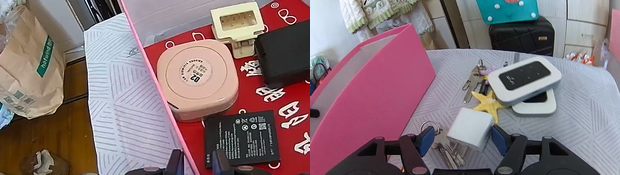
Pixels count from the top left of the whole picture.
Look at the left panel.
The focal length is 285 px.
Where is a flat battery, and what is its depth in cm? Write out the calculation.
Location: (241, 139)
Endpoints: (205, 142), (277, 136)
Span in pixels = sqrt((277 - 205)^2 + (142 - 136)^2) = 72 px
Physical span: about 6.2 cm
Distance from the camera = focal length * physical span / span in pixels = 285 * 6.2 / 72 = 24.5 cm
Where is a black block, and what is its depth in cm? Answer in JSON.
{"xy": [303, 53], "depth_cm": 25.6}
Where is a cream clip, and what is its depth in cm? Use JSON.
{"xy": [238, 25], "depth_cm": 29.4}
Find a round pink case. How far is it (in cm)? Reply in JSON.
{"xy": [197, 82], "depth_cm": 25.3}
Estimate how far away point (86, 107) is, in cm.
111.8
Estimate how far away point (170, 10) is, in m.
0.302
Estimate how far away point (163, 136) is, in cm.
25.9
